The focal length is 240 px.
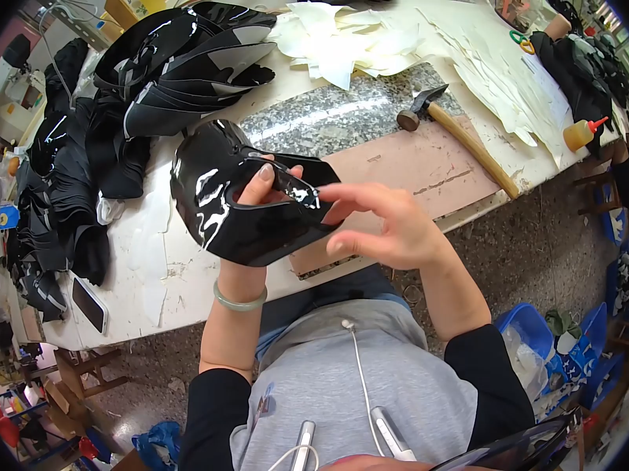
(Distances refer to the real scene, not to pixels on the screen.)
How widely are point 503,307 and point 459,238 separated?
50.8 centimetres

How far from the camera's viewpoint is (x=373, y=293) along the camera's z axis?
44.1cm

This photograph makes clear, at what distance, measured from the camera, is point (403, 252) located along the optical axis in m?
0.21

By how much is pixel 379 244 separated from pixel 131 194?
46.7 centimetres

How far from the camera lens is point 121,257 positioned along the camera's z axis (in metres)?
0.39

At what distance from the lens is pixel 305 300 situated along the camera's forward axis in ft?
1.57

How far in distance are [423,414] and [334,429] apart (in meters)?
0.09

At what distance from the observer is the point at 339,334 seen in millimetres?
352

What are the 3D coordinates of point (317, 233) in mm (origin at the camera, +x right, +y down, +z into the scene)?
(3, -2, 247)

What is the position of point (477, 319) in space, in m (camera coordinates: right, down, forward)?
(0.221, 0.115, 0.261)

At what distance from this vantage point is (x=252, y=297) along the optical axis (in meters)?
0.28

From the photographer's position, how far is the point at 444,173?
331mm

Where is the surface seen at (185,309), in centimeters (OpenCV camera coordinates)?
(-22.9, 13.2, 37.3)

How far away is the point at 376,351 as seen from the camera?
276 mm

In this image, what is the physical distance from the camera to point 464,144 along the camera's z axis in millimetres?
317

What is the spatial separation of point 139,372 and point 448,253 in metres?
1.76

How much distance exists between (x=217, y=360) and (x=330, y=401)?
0.17m
